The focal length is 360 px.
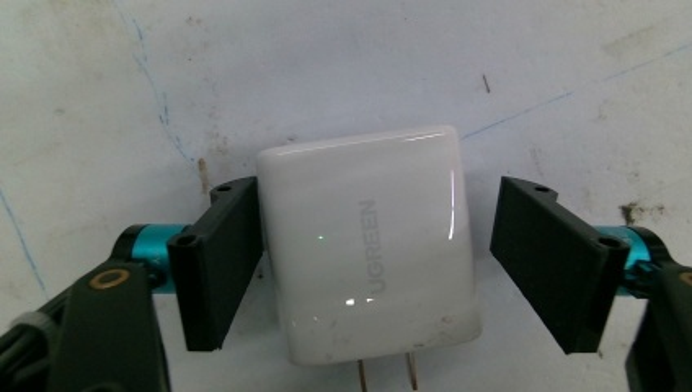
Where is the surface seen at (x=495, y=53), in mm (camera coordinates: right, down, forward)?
(43, -42, 103)

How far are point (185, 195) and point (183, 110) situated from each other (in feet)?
0.080

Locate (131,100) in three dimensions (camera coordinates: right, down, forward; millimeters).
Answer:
(-62, -28, 101)

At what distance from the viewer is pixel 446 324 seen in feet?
0.284

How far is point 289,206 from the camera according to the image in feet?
0.281

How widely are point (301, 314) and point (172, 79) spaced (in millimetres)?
75

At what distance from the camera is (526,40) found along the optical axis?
103mm

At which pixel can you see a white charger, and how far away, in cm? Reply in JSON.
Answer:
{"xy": [371, 249], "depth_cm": 8.5}

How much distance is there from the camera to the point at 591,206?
104mm

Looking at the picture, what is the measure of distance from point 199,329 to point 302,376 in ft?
0.169

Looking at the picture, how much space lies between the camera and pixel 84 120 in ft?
0.332

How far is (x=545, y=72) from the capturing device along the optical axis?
4.05 inches

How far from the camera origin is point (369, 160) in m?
0.086

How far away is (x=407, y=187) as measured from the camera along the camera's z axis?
0.086m

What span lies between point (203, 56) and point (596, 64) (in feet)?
0.376
